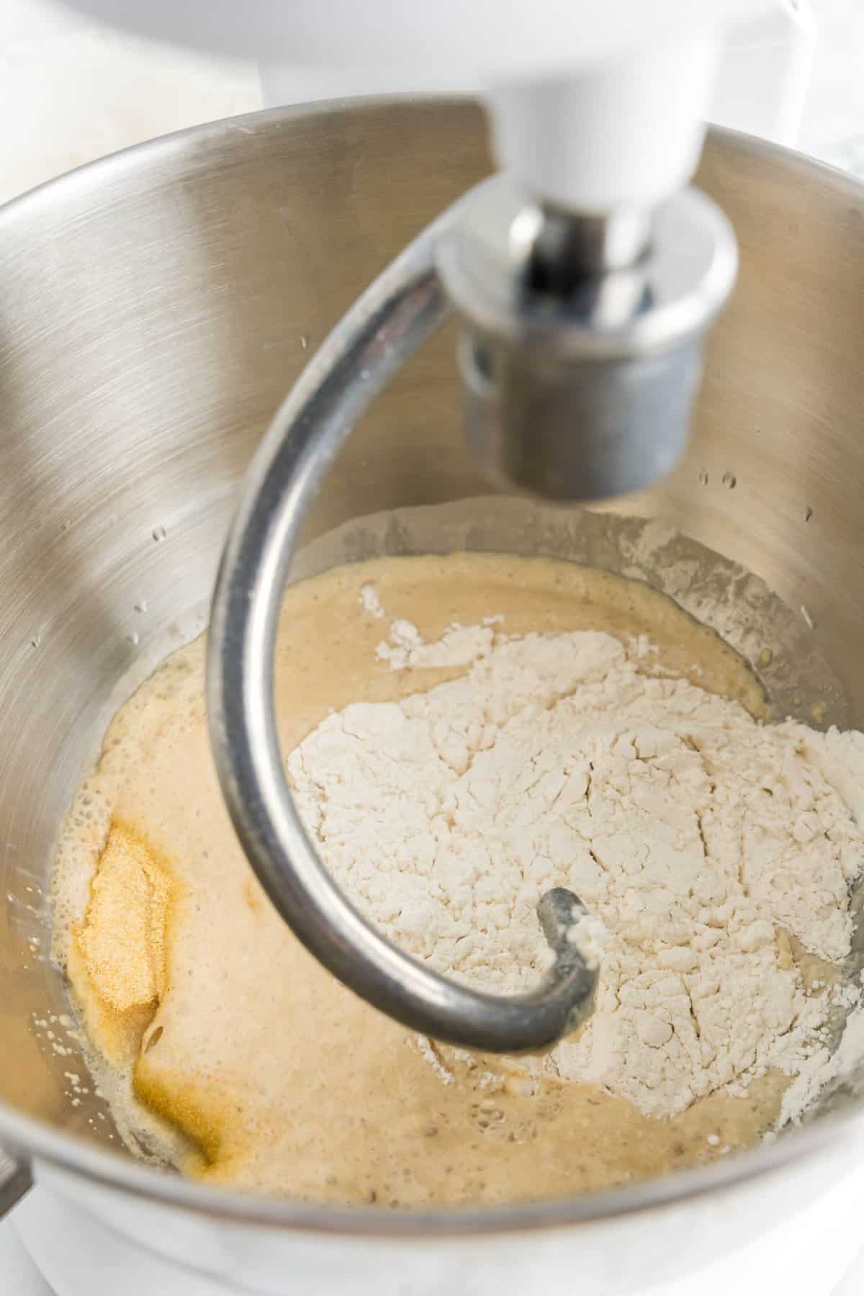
Q: Length of the straight line joining the chrome mixer hub at (582,337) and the dough hook shaft at (538,430) (millimeters)?
A: 20
Q: Roughly how far is the spot at pixel (351,13) from the spot at pixel (417,1001) in the actual scene (millimeters)?
A: 197
Q: What is the Euclidean distance between the spot at pixel (667,112) and the spot at pixel (536,139) (millimeters)?
A: 17
Q: Which is farther out, the chrome mixer hub or the spot at pixel (351,13)?
A: chrome mixer hub
